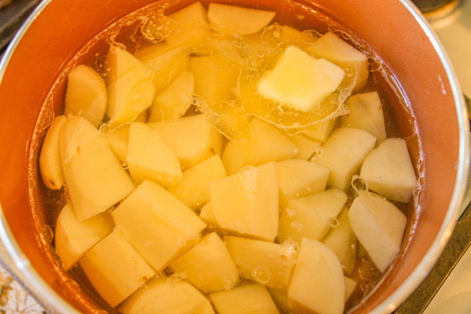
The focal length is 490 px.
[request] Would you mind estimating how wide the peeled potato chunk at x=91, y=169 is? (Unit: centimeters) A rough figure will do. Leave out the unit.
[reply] 3
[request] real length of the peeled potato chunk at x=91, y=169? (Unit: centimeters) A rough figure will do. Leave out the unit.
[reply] 5
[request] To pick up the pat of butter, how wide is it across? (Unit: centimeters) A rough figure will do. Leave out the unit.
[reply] 3
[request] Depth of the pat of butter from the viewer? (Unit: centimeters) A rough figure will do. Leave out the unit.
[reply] 24
